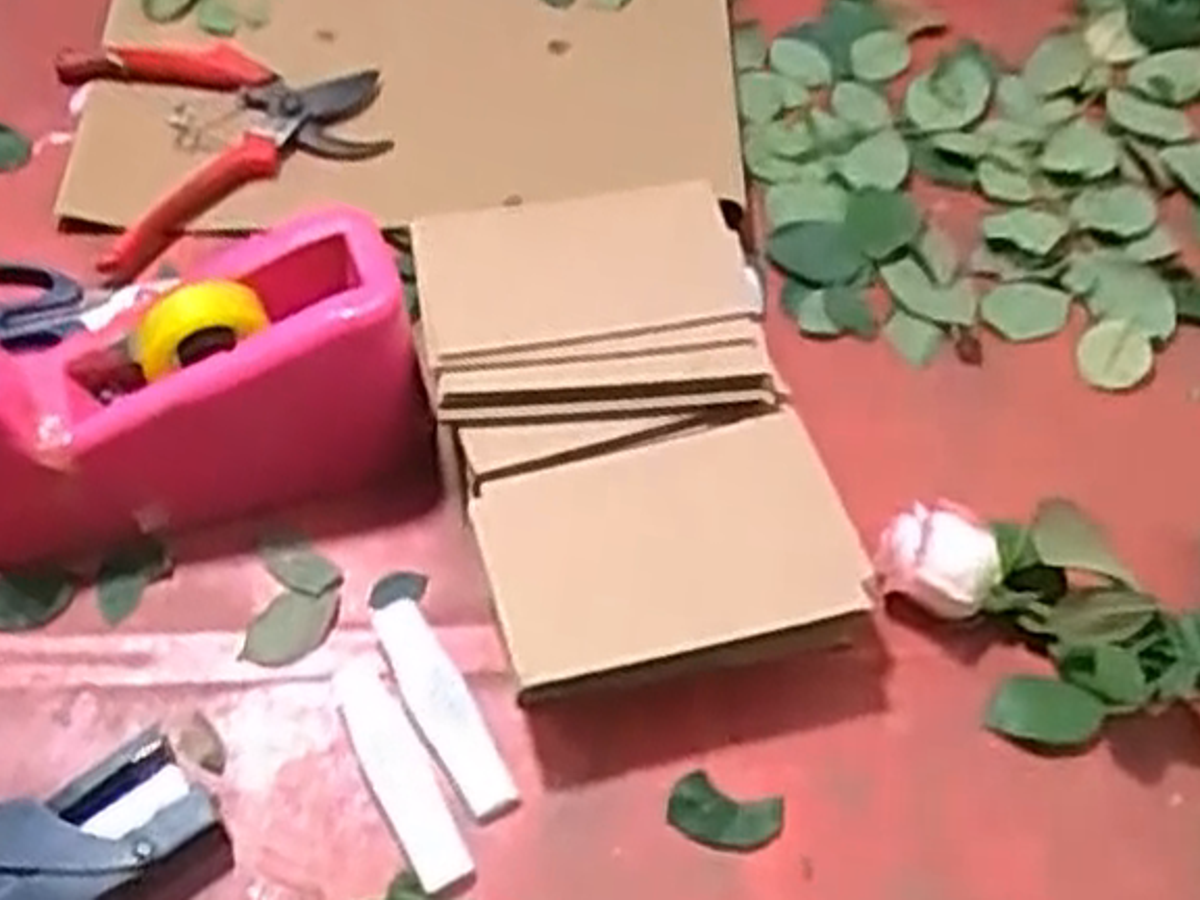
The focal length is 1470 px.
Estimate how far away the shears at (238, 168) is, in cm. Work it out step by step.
Edge pixels: (58, 74), (380, 74)
True size parallel to the image plane ≈ 16.8 cm
Size in the image = 380 - 58 = 322 px
Depth = focal length × true size / size in the image = 1470 × 16.8 / 322 = 76.7 cm
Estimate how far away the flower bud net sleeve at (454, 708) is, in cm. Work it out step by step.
Edge pixels: (386, 604), (502, 811)
True size parallel to the image plane ≈ 9.5 cm
Size in the image = √((502 - 386)² + (811 - 604)²) = 237 px
Depth = focal length × true size / size in the image = 1470 × 9.5 / 237 = 58.9 cm
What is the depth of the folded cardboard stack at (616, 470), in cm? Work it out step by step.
Edge pixels: (566, 198), (710, 661)
True size parallel to the image plane ≈ 20.9 cm
Size in the image = √((710 - 566)² + (661 - 198)²) = 485 px
Depth = focal length × true size / size in the image = 1470 × 20.9 / 485 = 63.3 cm
